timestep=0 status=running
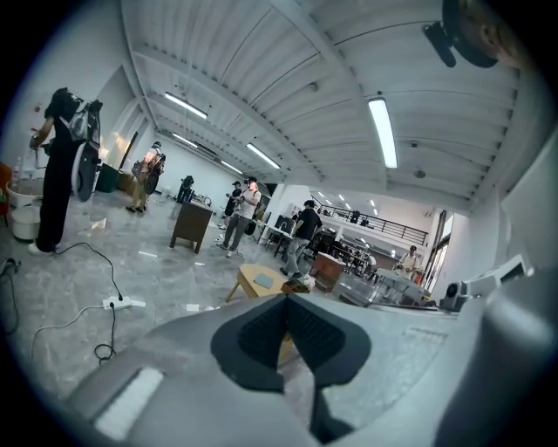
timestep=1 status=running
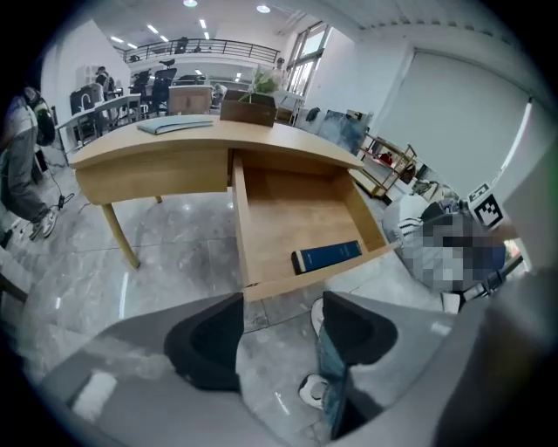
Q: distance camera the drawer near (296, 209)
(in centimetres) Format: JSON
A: {"result_cm": 31}
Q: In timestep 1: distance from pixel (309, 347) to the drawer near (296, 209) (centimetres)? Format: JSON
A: {"result_cm": 46}
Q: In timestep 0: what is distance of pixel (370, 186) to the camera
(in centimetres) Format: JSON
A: {"result_cm": 275}
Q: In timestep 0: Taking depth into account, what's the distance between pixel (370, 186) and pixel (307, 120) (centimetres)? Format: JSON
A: {"result_cm": 208}
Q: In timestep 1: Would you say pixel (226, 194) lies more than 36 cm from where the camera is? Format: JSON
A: {"result": true}
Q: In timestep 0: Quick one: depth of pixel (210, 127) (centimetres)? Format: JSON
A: {"result_cm": 303}
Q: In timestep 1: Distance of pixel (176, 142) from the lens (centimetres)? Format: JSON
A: {"result_cm": 16}
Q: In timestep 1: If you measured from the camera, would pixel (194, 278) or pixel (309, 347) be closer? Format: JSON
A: {"result": "pixel (309, 347)"}
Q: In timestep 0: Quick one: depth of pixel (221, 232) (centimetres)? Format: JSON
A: {"result_cm": 373}
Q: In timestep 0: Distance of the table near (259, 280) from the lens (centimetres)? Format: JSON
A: {"result_cm": 110}
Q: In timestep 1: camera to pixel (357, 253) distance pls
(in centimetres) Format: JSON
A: {"result_cm": 29}
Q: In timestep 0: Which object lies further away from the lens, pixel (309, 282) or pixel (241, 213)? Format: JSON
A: {"result": "pixel (241, 213)"}
